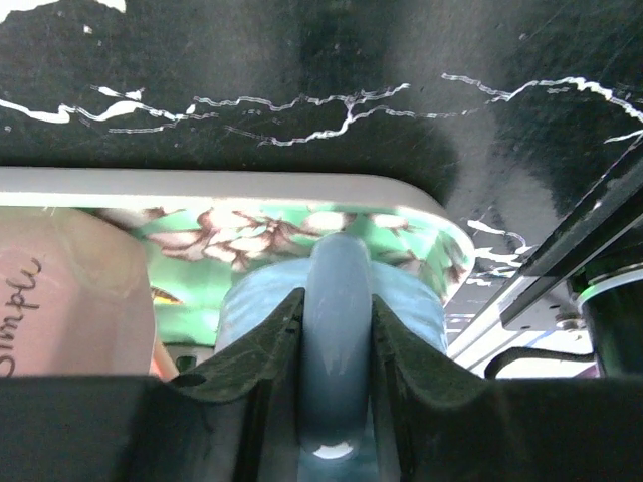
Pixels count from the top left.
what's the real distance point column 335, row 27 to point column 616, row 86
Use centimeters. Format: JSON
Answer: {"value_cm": 7.3}
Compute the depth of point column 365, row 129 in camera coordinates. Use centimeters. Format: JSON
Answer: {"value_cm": 12.1}
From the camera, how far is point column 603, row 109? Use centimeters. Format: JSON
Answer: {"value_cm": 11.2}
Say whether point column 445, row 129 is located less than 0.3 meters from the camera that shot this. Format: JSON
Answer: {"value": true}
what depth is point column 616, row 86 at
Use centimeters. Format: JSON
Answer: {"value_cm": 10.5}
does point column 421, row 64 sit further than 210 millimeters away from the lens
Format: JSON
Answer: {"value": false}
